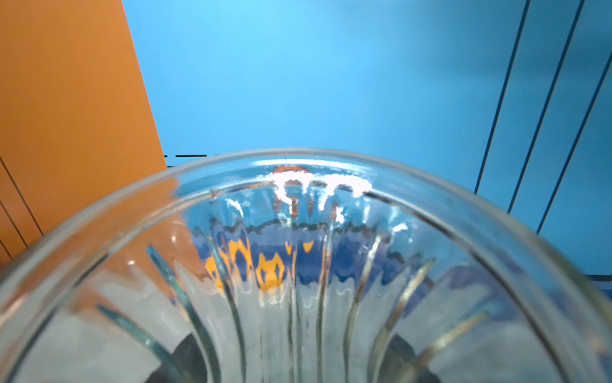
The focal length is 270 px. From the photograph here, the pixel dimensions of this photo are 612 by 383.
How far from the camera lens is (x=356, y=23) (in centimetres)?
22.4

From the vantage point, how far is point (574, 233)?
0.30 m

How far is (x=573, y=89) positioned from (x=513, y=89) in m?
0.05

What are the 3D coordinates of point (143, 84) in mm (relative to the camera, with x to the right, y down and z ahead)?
(-156, -96, 250)

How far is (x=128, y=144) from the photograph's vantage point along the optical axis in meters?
0.28

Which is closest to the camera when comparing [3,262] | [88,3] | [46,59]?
[88,3]

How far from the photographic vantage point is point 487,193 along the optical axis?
28.2 centimetres

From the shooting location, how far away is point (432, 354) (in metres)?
0.10

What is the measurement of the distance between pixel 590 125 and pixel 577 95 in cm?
3.1

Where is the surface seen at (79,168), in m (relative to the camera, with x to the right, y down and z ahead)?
(-0.260, -0.025, 0.294)

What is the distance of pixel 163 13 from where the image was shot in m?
0.22

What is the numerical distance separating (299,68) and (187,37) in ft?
0.33

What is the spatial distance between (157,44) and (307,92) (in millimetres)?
139

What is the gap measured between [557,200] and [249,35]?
0.33m

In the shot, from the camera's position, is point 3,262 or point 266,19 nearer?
point 266,19

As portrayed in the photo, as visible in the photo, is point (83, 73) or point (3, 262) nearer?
point (83, 73)

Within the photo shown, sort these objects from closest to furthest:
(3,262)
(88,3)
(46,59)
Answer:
1. (88,3)
2. (46,59)
3. (3,262)

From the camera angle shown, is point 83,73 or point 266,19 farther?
point 83,73

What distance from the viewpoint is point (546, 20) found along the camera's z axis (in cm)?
21.8

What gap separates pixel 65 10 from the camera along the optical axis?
225 millimetres

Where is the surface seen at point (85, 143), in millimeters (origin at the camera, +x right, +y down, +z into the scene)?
(-241, -49, 280)

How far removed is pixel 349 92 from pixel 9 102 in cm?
34.8

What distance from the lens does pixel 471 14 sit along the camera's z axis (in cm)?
21.8
